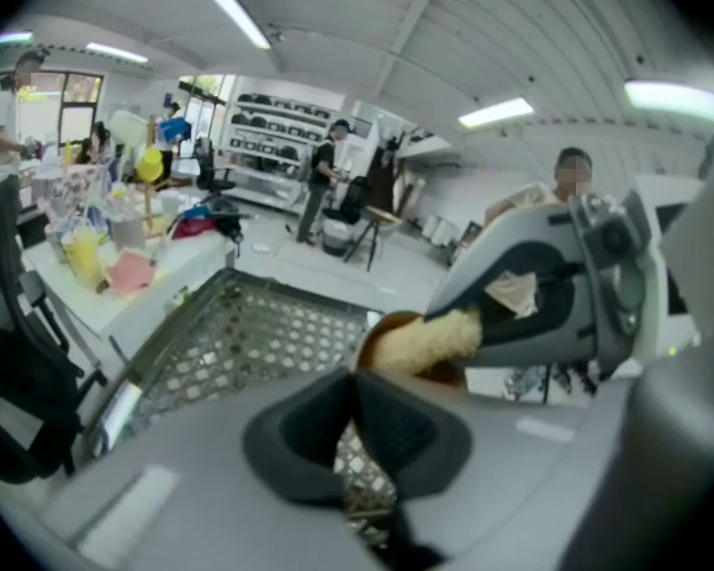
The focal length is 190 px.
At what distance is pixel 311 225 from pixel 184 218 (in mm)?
2044

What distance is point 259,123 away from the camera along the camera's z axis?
2257 mm

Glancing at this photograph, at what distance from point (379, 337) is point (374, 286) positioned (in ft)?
6.403

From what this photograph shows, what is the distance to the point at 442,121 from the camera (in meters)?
2.424

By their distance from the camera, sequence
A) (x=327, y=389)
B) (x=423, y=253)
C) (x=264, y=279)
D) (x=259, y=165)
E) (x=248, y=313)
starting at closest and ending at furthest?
(x=327, y=389), (x=248, y=313), (x=264, y=279), (x=259, y=165), (x=423, y=253)

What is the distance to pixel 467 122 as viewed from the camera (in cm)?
168.9

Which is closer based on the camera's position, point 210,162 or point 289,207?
point 210,162

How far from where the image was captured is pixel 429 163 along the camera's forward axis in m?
4.685

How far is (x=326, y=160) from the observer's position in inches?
76.48

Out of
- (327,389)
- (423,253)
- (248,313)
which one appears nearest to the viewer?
(327,389)

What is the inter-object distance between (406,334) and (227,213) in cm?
60.9

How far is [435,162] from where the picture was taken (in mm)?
4446

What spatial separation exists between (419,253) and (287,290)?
367.0cm

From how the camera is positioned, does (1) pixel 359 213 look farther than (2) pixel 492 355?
Yes

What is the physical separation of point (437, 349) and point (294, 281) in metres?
1.660

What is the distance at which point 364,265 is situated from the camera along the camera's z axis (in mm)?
2411

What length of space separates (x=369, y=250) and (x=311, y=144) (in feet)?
6.894

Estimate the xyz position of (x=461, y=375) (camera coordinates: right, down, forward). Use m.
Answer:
(0.087, 0.075, 0.136)

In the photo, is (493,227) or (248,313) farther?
(248,313)

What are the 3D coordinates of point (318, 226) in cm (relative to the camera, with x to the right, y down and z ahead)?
(-52.0, -80.8, 241.5)

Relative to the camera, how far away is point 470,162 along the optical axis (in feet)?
11.328

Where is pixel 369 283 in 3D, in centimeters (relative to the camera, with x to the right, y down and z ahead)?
(14.0, -2.7, 209.3)

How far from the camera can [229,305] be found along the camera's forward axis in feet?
1.452
